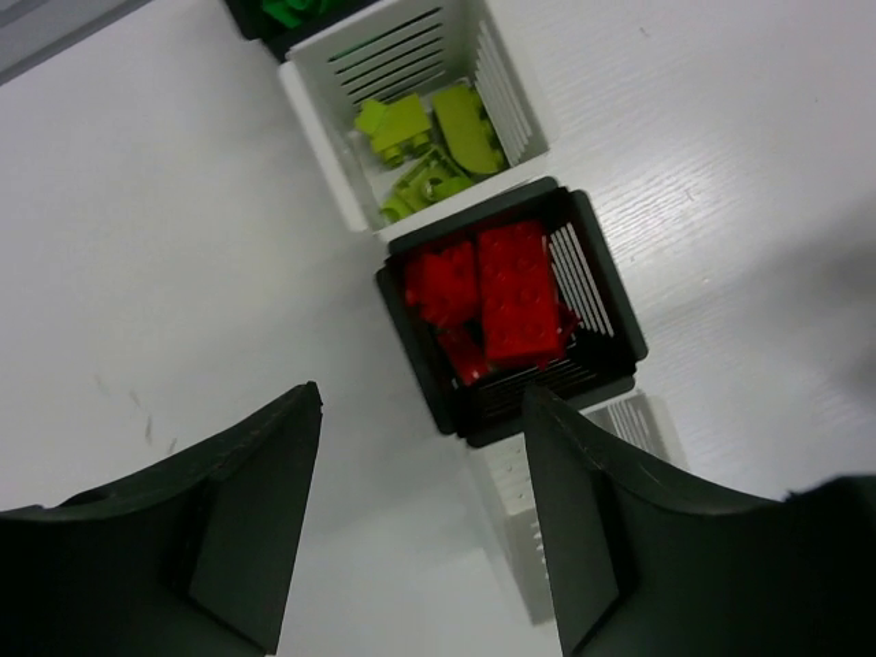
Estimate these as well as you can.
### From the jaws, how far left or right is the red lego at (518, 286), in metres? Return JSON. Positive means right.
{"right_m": 0.041}

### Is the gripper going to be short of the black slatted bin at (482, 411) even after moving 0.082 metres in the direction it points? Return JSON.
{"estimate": false}

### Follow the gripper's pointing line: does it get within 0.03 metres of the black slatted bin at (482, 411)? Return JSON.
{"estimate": false}

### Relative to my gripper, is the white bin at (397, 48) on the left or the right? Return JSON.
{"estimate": "left"}

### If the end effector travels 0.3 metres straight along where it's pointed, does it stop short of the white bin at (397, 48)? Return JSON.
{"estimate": false}

